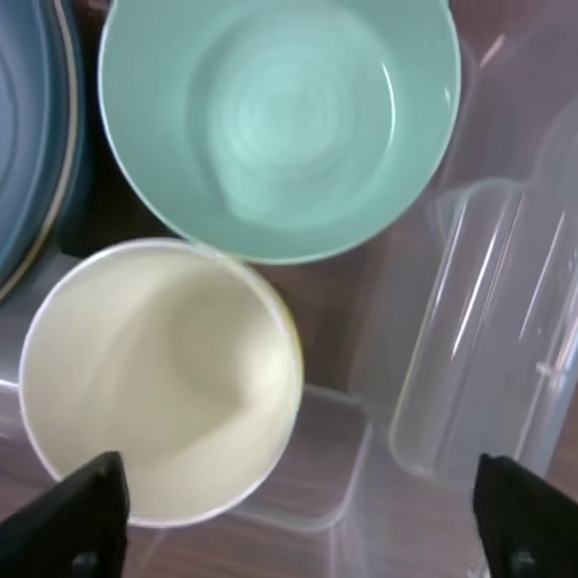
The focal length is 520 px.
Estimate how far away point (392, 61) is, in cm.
20.7
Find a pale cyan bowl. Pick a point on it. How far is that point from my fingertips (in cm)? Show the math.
Where the fingertips would meet: pixel (313, 478), depth ~ 9.5 cm
Pale cyan bowl: pixel (278, 101), depth ~ 22.0 cm
Ahead = object depth - fingertip depth = 22.0 - 9.5 = 12.5 cm
Right of the fingertips ~ -1.5 cm
Down from the fingertips ~ -11.3 cm
Straight-line distance = sqrt(ahead**2 + right**2 + down**2) = sqrt(12.5**2 + (-1.5)**2 + (-11.3)**2) = 16.9 cm
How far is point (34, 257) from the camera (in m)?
0.19
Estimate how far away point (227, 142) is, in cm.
22.1
